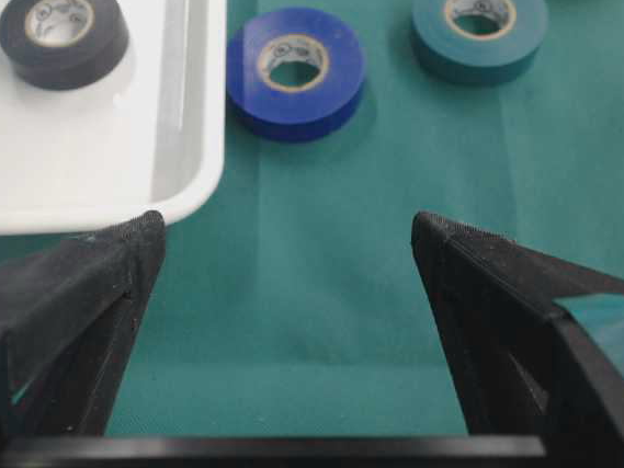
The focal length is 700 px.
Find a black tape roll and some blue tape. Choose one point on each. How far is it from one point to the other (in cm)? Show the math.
Black tape roll: at (63, 30), depth ≈ 39.8 cm
Blue tape: at (278, 112), depth ≈ 34.8 cm
Gap in the image plane ≈ 13.4 cm
Depth gap = 39.8 − 34.8 = 5.0 cm
Total distance = √(gap in the image plane² + depth gap²) = √(13.4² + 5.0²) = 14.3 cm
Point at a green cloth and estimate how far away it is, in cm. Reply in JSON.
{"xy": [609, 317], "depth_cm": 9.5}
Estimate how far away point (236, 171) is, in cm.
35.4
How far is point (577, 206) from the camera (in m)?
0.33
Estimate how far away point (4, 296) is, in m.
0.10
